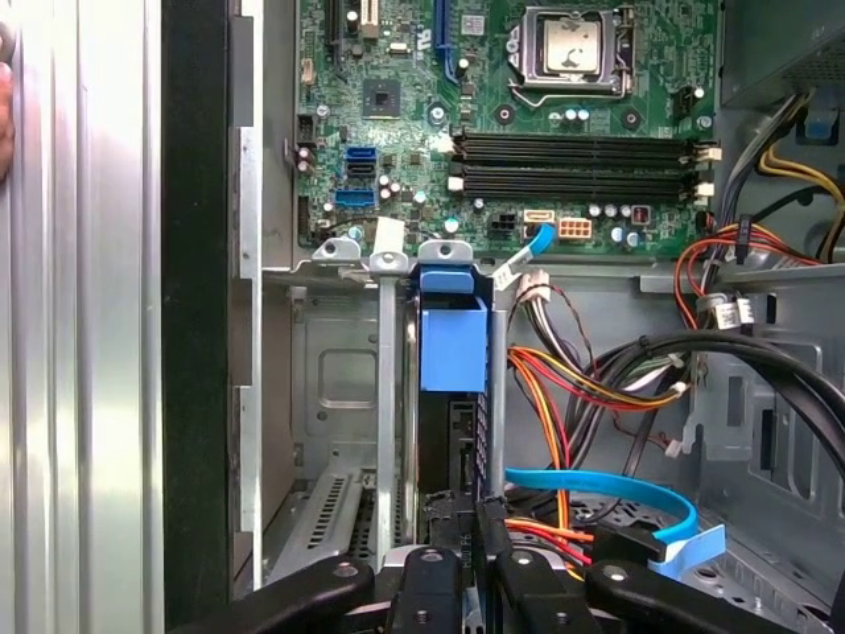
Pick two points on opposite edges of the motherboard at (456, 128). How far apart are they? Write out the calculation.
Actual size ≈ 24.5 cm
Endpoints: (297, 128), (712, 128)
Size in the image = 712 − 297 = 415 px
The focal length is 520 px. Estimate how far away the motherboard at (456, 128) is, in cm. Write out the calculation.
Distance from the camera = focal length × actual size ÷ size in the image = 520 × 24.5 ÷ 415 = 30.7 cm
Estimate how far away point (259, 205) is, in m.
0.16
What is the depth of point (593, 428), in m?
0.27
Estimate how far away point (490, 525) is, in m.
0.13
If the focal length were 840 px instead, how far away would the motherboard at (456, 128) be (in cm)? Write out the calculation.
Distance from the camera = focal length × actual size ÷ size in the image = 840 × 24.5 ÷ 415 = 49.6 cm
